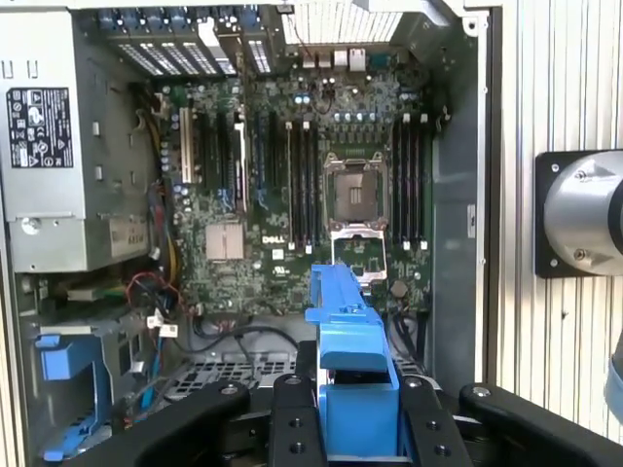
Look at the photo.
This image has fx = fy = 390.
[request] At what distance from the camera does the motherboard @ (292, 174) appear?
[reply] 46.2 cm.
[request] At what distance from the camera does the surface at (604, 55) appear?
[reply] 48.0 cm.
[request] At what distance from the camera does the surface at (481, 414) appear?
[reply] 10.6 cm.
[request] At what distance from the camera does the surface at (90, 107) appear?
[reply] 32.9 cm.
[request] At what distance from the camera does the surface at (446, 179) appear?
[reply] 42.6 cm.
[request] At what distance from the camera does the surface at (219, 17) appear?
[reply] 32.3 cm.
